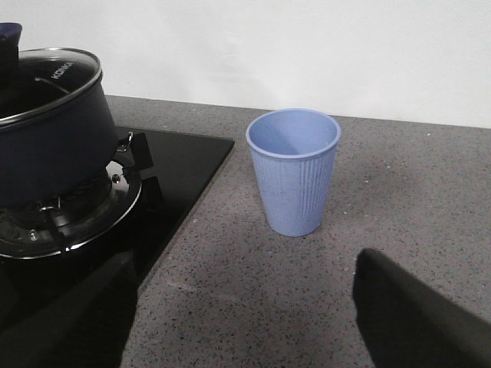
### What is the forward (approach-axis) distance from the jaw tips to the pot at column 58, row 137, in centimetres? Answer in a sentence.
Along the gripper's pointing direction, the pot at column 58, row 137 lies ahead of the fingertips by 21.9 centimetres.

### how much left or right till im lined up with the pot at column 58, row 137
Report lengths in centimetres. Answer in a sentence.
The horizontal offset in the image from the tool tip to the pot at column 58, row 137 is 16.0 centimetres to the left.

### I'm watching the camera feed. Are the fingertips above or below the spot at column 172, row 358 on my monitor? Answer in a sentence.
The fingertips appear above the spot at column 172, row 358 in the frame.

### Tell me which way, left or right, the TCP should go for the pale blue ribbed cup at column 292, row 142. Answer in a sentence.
Compared with the jaws, the pale blue ribbed cup at column 292, row 142 is off to the right.

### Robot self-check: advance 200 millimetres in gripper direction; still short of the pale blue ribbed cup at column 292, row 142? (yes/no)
Yes.

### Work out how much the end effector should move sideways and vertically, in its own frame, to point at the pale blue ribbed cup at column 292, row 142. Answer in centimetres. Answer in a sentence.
The sideways and vertical offset from the gripper's axis to the pale blue ribbed cup at column 292, row 142 is 4.7 centimetres to the right and 2.9 centimetres down.

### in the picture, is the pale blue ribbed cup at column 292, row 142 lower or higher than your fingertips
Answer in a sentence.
The pale blue ribbed cup at column 292, row 142 is higher in the picture.

